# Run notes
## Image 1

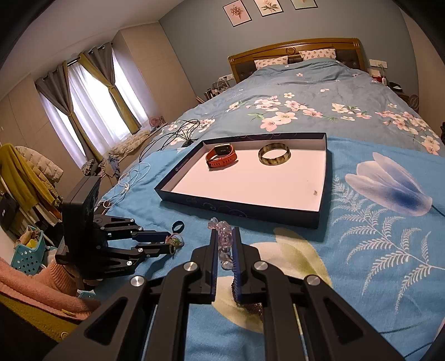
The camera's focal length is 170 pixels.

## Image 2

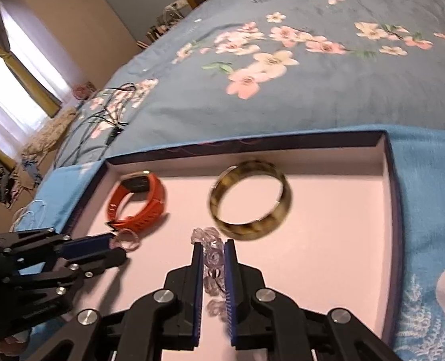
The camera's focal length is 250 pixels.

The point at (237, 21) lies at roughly 26.5 in from the camera.
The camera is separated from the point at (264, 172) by 7.6 in.
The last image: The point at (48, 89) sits 78.5 in from the camera.
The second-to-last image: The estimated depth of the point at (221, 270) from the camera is 7.3 in.
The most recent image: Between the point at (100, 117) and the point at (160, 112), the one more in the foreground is the point at (160, 112).
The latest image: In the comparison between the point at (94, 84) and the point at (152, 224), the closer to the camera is the point at (152, 224).
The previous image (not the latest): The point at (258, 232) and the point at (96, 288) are 12.3 in apart.
